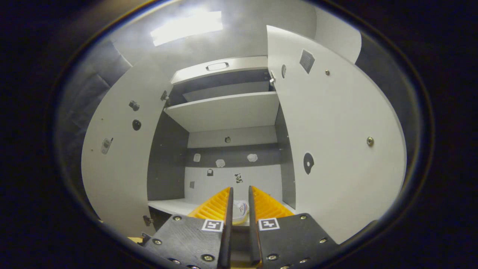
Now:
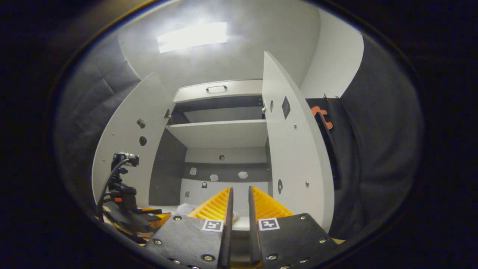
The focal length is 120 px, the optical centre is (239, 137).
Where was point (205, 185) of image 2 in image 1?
[211, 172]
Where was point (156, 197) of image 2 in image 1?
[156, 191]
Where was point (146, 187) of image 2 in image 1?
[144, 179]
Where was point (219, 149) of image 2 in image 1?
[223, 130]
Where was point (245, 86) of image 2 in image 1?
[248, 61]
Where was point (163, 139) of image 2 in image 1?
[161, 124]
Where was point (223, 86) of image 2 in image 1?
[224, 62]
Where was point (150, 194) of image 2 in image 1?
[149, 187]
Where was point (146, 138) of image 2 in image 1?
[140, 122]
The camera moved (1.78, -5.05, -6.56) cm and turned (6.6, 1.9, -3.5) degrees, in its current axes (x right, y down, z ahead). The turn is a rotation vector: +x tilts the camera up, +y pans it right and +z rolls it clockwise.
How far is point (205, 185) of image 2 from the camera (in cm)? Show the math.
Match in image 1: (211, 172)
Lens distortion: too large to triangulate
Estimated depth ≈ 60.5 cm
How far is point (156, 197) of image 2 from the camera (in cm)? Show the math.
Match in image 1: (156, 191)
Lens distortion: too large to triangulate
Estimated depth ≈ 36.2 cm
